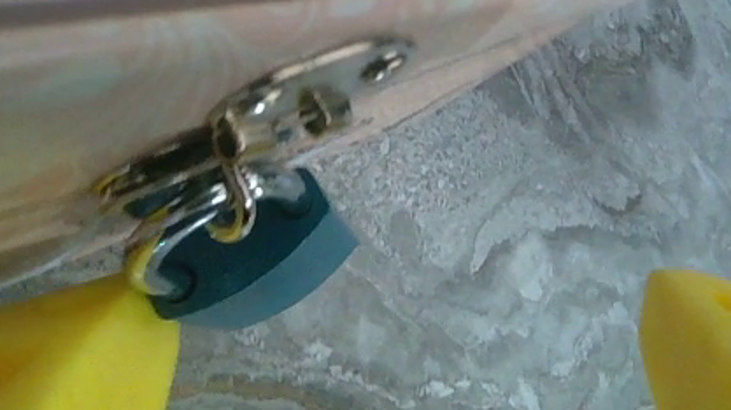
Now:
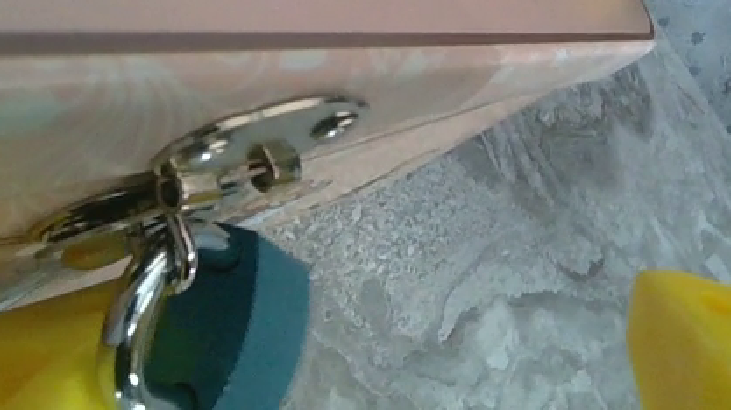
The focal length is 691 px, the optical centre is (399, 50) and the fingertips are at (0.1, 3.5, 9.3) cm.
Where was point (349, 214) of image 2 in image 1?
[377, 147]
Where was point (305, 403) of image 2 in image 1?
[335, 329]
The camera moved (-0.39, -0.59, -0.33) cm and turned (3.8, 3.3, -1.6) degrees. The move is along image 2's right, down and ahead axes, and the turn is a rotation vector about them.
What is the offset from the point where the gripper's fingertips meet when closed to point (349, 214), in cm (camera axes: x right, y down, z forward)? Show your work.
Same point in image 1: (377, 147)
Lens distortion: small
Corrected for the turn = (377, 147) rotated by (-3.8, -3.3, 1.6) degrees = (333, 193)
Disparity in y = 193 - 214 = -21 px
Pixels from centre = 193 - 50 = 143 px
Depth = (focal length * move down - pixels from centre * move ahead) / disparity = (691 * (-0.59) - 143 * (-0.33)) / (-21) = (-407.69 - (-47.19)) / (-21) = -360.5 / (-21) = 17.2 cm
Right of the camera = (x - centre x) * depth / focal length = (349 - 399) * 17.2 / 691 = -1.2 cm
Down from the camera = (y - centre y) * depth / focal length = (214 - 50) * 17.2 / 691 = 4.1 cm
Offset = (right, down, depth) - fingertips = (-1.2, 4.1, 17.2) - (0.1, 3.5, 9.3) = (-1.3, 0.6, 7.9) cm
Is that point where the fingertips would close? no
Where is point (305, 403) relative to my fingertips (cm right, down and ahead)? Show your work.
Same point in image 1: (335, 329)
Lens distortion: small
Corrected for the turn = (335, 329) rotated by (-3.8, -3.3, 1.6) degrees = (283, 384)
Disparity in x = 283 - 305 = -22 px
Pixels from centre = 283 - 399 = -116 px
Depth = (focal length * move right - pixels from centre * move ahead) / disparity = (691 * (-0.39) - (-116) * (-0.33)) / (-22) = (-269.49 - 38.28) / (-22) = -307.77 / (-22) = 14.0 cm
Right of the camera = (x - centre x) * depth / focal length = (305 - 399) * 14.0 / 691 = -1.9 cm
Down from the camera = (y - centre y) * depth / focal length = (403 - 50) * 14.0 / 691 = 7.2 cm
Offset = (right, down, depth) - fingertips = (-1.9, 7.2, 14.0) - (0.1, 3.5, 9.3) = (-2.0, 3.7, 4.7) cm
Is that point where the fingertips would close? no
